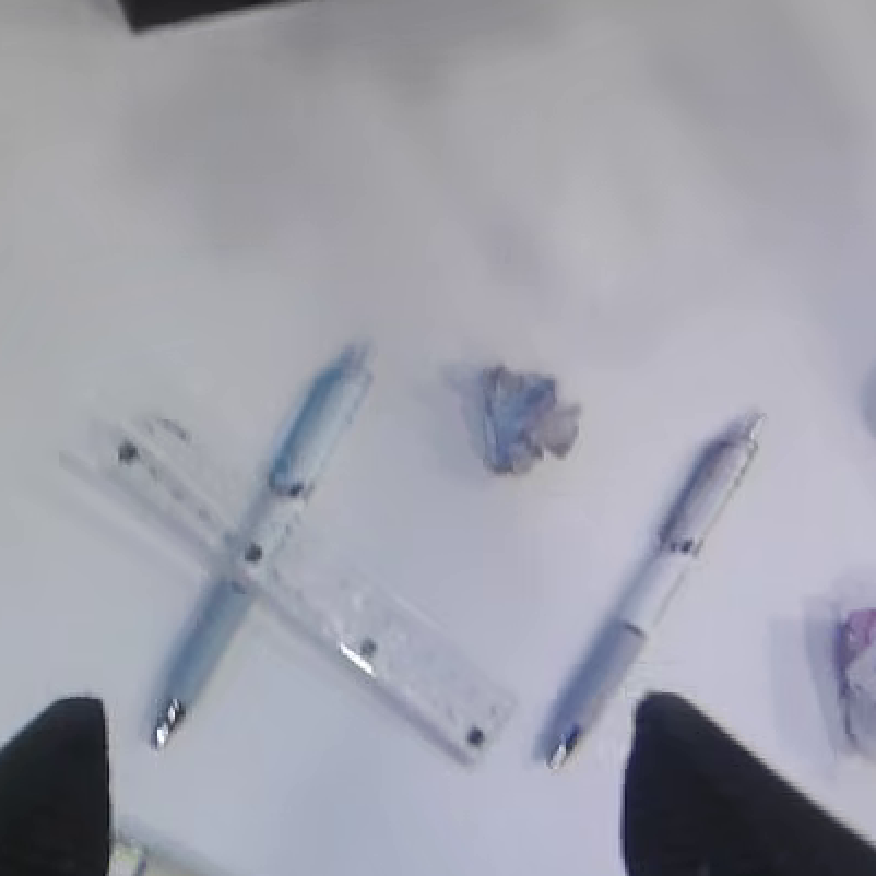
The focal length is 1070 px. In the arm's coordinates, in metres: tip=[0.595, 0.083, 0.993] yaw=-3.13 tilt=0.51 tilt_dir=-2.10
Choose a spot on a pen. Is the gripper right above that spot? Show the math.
Pen: at (724, 468)
Spot straight below the gripper: (161, 631)
Error right in the image ≈ 0.196 m
Error up in the image ≈ 0.057 m
Image right, in the arm's axes = (cos(yaw), sin(yaw)) = (cos(-3.13), sin(-3.13)) = (-1.000, -0.012)
Image up, in the arm's axes = (-sin(yaw), cos(yaw)) = (0.012, -1.000)
Move = error right × image right + error up × image up = 0.196 × (-1.000, -0.012) + 0.057 × (0.012, -1.000) = (-0.195, -0.059) m
Target = tip + move = (0.595, 0.083) + (-0.195, -0.059) = (0.400, 0.024) m
Length of the move = √((-0.195)² + (-0.059)²) = 0.204 m
Lined up (within 0.02 m)? 0.204 ≥ 0.02, so no
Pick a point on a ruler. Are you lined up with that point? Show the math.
Ruler: at (151, 464)
Spot straight below the gripper: (161, 631)
Error right in the image ≈ -0.004 m
Error up in the image ≈ 0.052 m
Image right, in the arm's axes = (cos(yaw), sin(yaw)) = (cos(-3.13), sin(-3.13)) = (-1.000, -0.012)
Image up, in the arm's axes = (-sin(yaw), cos(yaw)) = (0.012, -1.000)
Move = error right × image right + error up × image up = -0.004 × (-1.000, -0.012) + 0.052 × (0.012, -1.000) = (0.005, -0.052) m
Target = tip + move = (0.595, 0.083) + (0.005, -0.052) = (0.600, 0.031) m
Length of the move = √(0.005² + (-0.052)²) = 0.052 m
Lined up (within 0.02 m)? 0.052 ≥ 0.02, so no
